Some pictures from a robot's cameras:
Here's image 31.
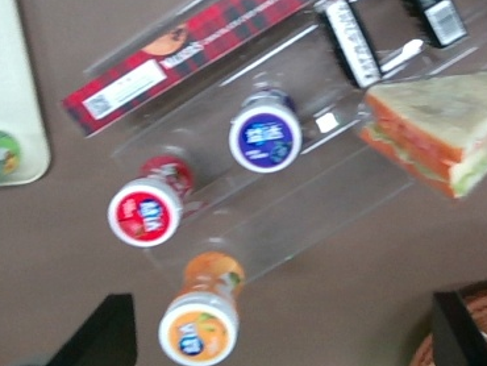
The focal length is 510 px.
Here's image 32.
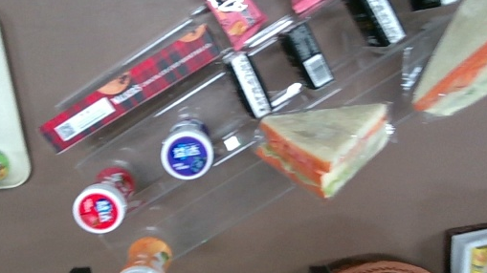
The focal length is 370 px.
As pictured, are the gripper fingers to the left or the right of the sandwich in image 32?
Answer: left
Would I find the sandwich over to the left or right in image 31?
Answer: right
